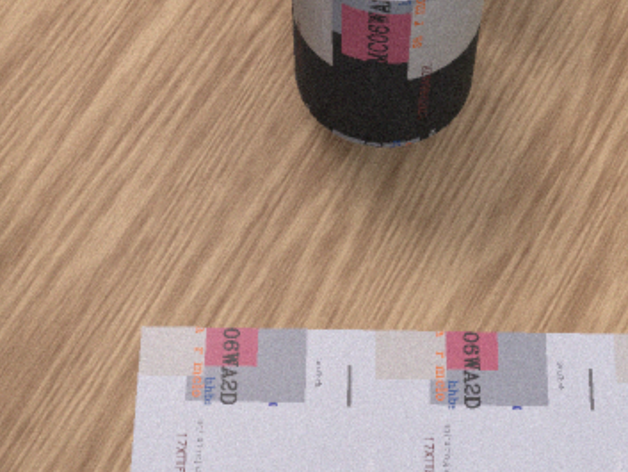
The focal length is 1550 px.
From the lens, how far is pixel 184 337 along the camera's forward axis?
1.964 ft

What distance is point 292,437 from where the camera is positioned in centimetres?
58.0

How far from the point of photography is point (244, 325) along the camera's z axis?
1.972 ft

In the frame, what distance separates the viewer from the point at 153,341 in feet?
1.963

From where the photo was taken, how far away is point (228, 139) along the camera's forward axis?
639 millimetres

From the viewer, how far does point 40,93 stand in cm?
65.0
